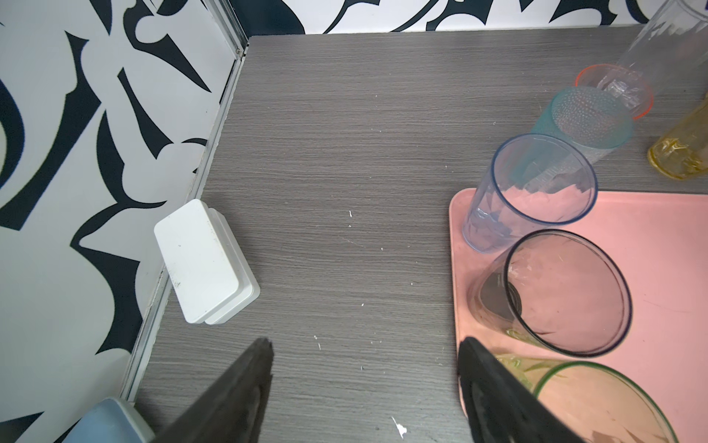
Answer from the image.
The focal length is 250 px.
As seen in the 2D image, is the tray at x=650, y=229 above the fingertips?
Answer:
Yes.
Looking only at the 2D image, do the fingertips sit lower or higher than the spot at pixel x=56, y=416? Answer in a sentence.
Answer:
The fingertips are higher in the 2D image.
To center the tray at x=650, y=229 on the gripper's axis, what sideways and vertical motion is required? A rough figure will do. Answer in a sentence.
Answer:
The sideways and vertical offset from the gripper's axis to the tray at x=650, y=229 is 0.38 metres to the right and 0.08 metres down.
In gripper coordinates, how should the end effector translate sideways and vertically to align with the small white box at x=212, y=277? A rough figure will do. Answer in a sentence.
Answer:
Go 0.17 metres to the left and 0.11 metres down.
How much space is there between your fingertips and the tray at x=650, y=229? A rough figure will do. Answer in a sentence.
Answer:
That's about 0.44 metres.
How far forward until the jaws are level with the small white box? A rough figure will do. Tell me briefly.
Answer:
Around 0.17 metres to go.
